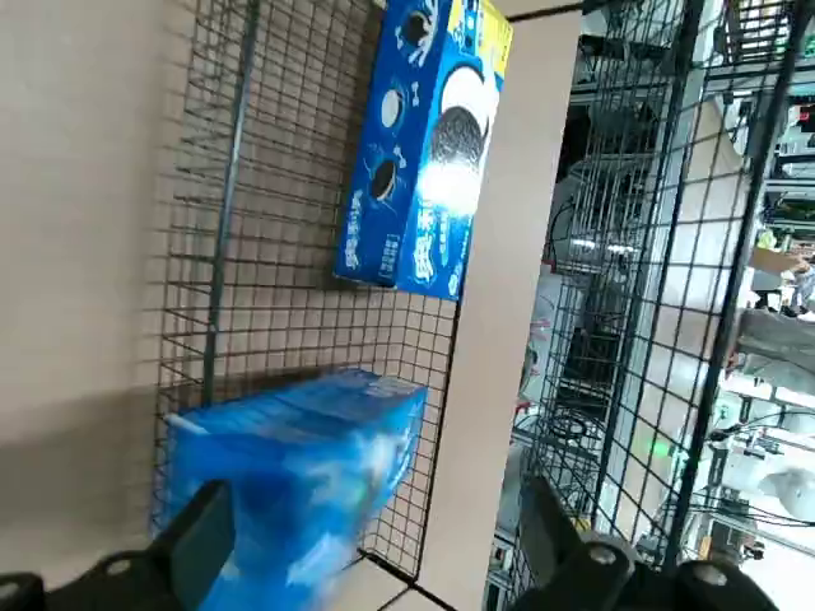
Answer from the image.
Expressed in the hand's own frame, the displacement to the blue packet at <292, 458> is 3.2 centimetres to the left, 0.1 centimetres up and 1.5 centimetres forward.
